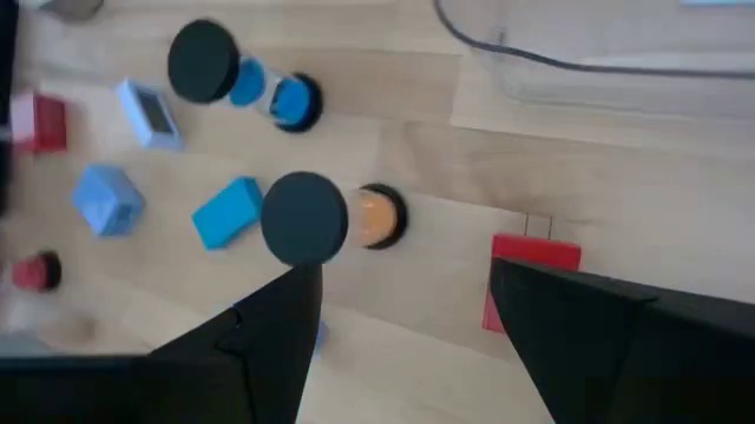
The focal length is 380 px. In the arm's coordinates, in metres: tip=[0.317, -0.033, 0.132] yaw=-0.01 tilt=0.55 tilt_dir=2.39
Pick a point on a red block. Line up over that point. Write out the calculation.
Red block: at (537, 250)
Going straight down, the gripper lands at: (488, 239)
Error right in the picture ≈ 0.029 m
Error up in the picture ≈ -0.003 m
Picture right, in the arm's axes = (cos(yaw), sin(yaw)) = (cos(-0.01), sin(-0.01)) = (1.000, -0.010)
Picture up, in the arm's axes = (-sin(yaw), cos(yaw)) = (0.010, 1.000)
Move = error right × picture right + error up × picture up = 0.029 × (1.000, -0.010) + (-0.003) × (0.010, 1.000) = (0.029, -0.003) m
New position = tip + move = (0.317, -0.033) + (0.029, -0.003) = (0.346, -0.036) m
Distance to move = √(0.029² + (-0.003)²) = 0.029 m
Lined up already (within 0.02 m)? 0.029 ≥ 0.02, so no
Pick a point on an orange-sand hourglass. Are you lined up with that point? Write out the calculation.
Orange-sand hourglass: at (315, 217)
Going straight down, the gripper lands at: (488, 239)
Error right in the picture ≈ -0.063 m
Error up in the picture ≈ 0.015 m
Picture right, in the arm's axes = (cos(yaw), sin(yaw)) = (cos(-0.01), sin(-0.01)) = (1.000, -0.010)
Picture up, in the arm's axes = (-sin(yaw), cos(yaw)) = (0.010, 1.000)
Move = error right × picture right + error up × picture up = -0.063 × (1.000, -0.010) + 0.015 × (0.010, 1.000) = (-0.063, 0.016) m
New position = tip + move = (0.317, -0.033) + (-0.063, 0.016) = (0.254, -0.017) m
Distance to move = √((-0.063)² + 0.016²) = 0.065 m
Lined up (within 0.02 m)? 0.065 ≥ 0.02, so no
